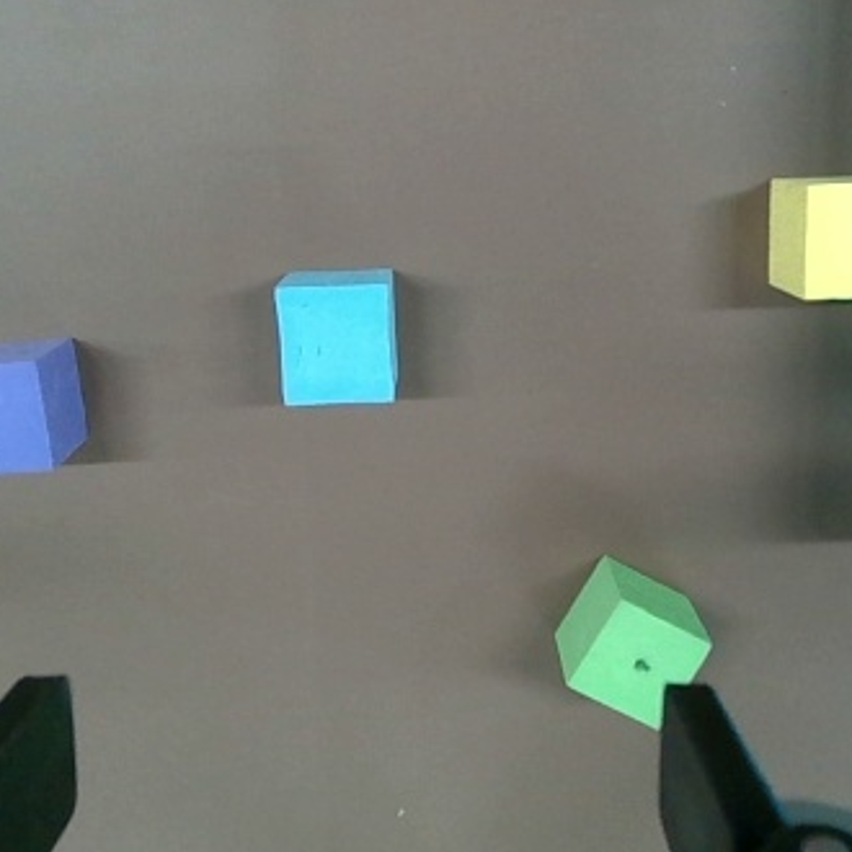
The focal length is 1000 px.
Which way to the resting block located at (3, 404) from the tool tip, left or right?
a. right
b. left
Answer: b
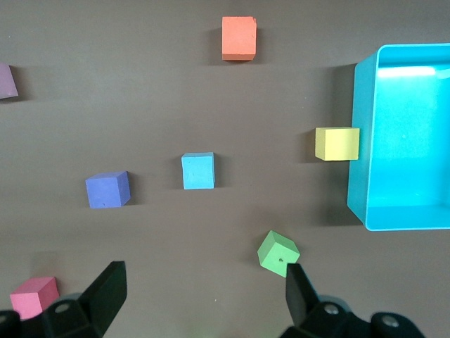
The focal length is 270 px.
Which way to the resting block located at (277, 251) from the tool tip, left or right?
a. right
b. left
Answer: a
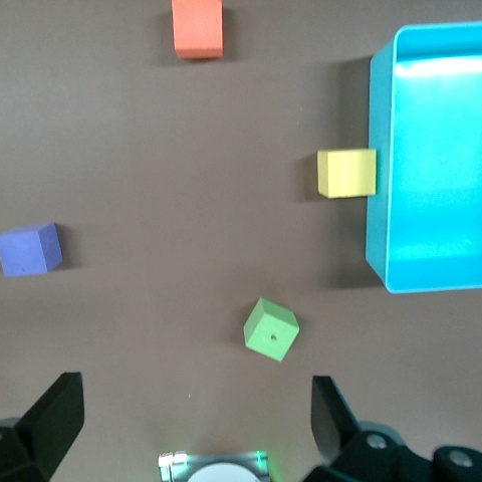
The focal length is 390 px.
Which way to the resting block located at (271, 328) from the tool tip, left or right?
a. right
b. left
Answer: a
